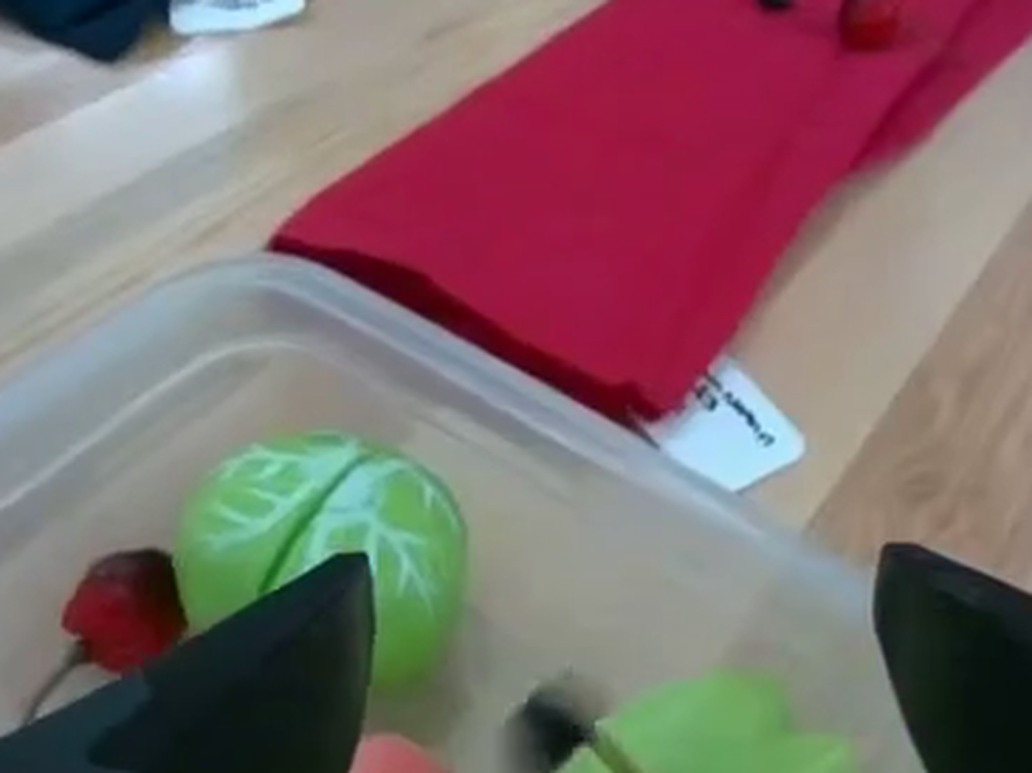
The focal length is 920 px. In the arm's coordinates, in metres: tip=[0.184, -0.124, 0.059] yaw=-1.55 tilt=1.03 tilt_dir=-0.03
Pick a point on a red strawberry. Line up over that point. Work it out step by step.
Red strawberry: at (122, 607)
Going straight down, the gripper lands at: (577, 722)
Offset right in the picture ≈ -0.081 m
Offset up in the picture ≈ 0.025 m
Picture right, in the arm's axes = (cos(yaw), sin(yaw)) = (cos(-1.55), sin(-1.55)) = (0.021, -1.000)
Picture up, in the arm's axes = (-sin(yaw), cos(yaw)) = (1.000, 0.021)
Move = offset right × picture right + offset up × picture up = -0.081 × (0.021, -1.000) + 0.025 × (1.000, 0.021) = (0.023, 0.082) m
Target = tip + move = (0.184, -0.124) + (0.023, 0.082) = (0.207, -0.042) m
Distance to move = √(0.023² + 0.082²) = 0.085 m
Lined up to begin with (within 0.02 m)? 0.085 ≥ 0.02, so no
